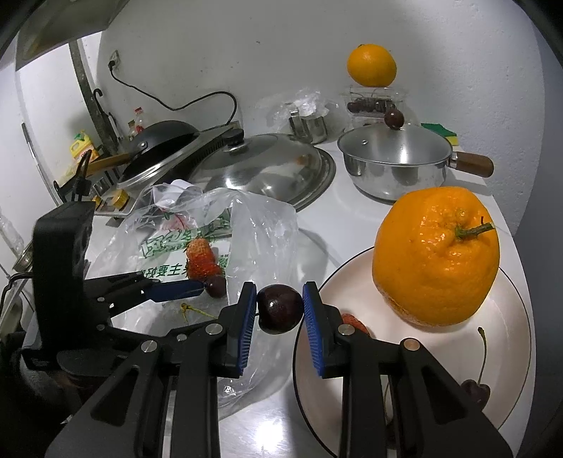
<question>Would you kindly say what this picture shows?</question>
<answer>It shows a black gripper holding a dark round fruit over a cluttered kitchen counter with a plate of fruit, a plastic bag and metal cookware.</answer>
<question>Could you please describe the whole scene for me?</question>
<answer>A black gripper is holding a dark, round cherry-like fruit between its two fingers above a white counter. To the right is a pale plate with a large orange fruit and some smaller fruit on it, while a clear plastic bag lies to the left. Behind them are a lidded metal pot, a large metal lid and other cookware against a light wall.</answer>
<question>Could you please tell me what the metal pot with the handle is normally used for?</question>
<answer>Cooking or heating food.</answer>
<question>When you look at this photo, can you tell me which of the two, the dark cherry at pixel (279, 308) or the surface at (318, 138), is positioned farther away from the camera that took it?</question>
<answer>surface at (318, 138)</answer>
